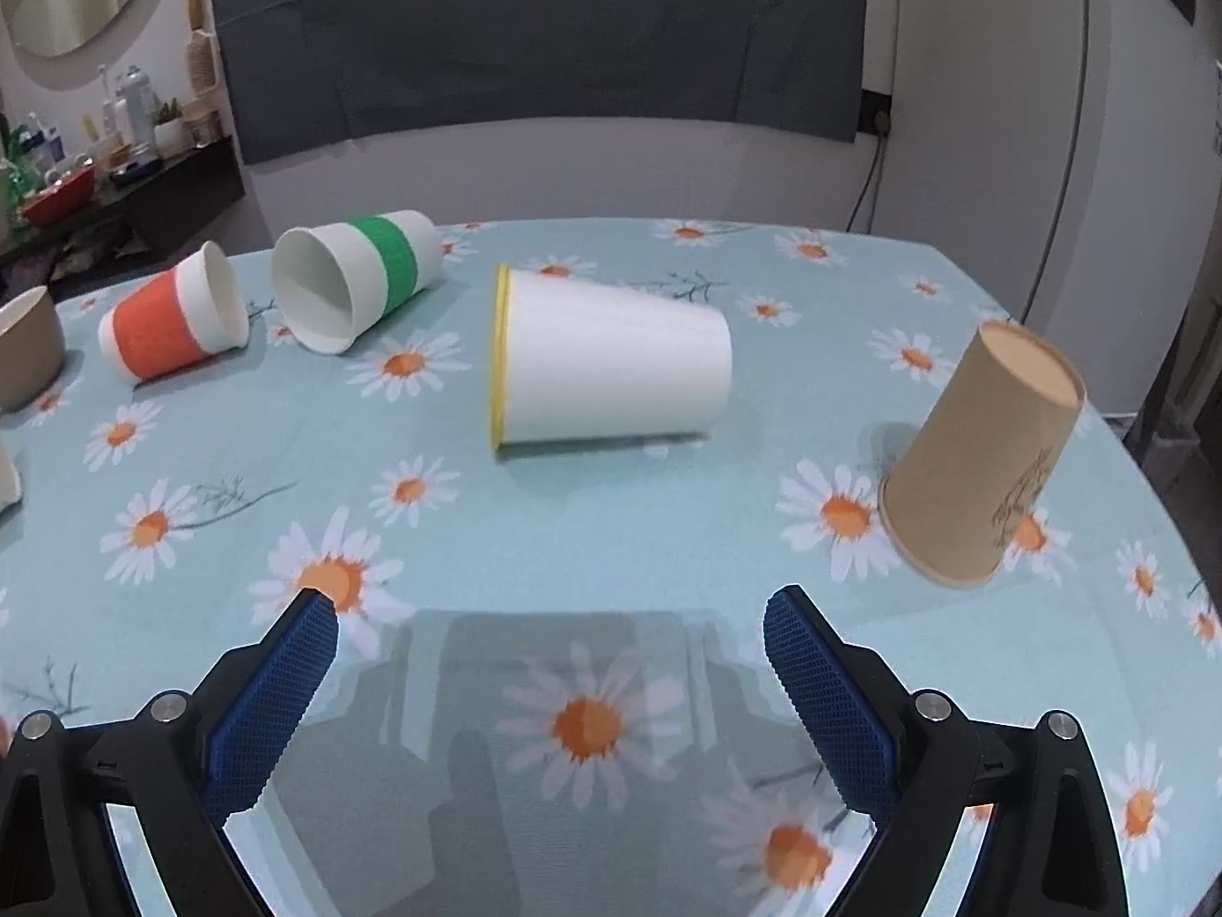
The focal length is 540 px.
Prompt: Splitting the picture with one vertical line so the orange-banded cup at column 176, row 329 and the yellow-rimmed white cup at column 607, row 368 land on different sides, which side gets the yellow-rimmed white cup at column 607, row 368: left or right?
(A) left
(B) right
Response: B

Prompt: Is the orange-banded cup at column 176, row 329 most distant from the left or right edge of the photo?
(A) right
(B) left
Response: A

Prompt: Sweeping a ruler's edge top-to-bottom across the picture, which object does it meet first, the green-banded cup at column 357, row 280 or the brown paper cup at column 982, row 456?
(A) the green-banded cup
(B) the brown paper cup
Response: A

Prompt: Moving a pointer rightward across the image, is the green-banded cup at column 357, row 280 reached after the yellow-rimmed white cup at column 607, row 368?
(A) no
(B) yes
Response: A

Prompt: A rope from the camera is just long enough to reach the brown paper cup at column 982, row 456. Would it reach the green-banded cup at column 357, row 280 too?
(A) yes
(B) no
Response: B

Prompt: Sweeping a vertical line from the image's left edge toward its right, would it reach the brown paper cup at column 982, row 456 before the green-banded cup at column 357, row 280?
(A) yes
(B) no
Response: B

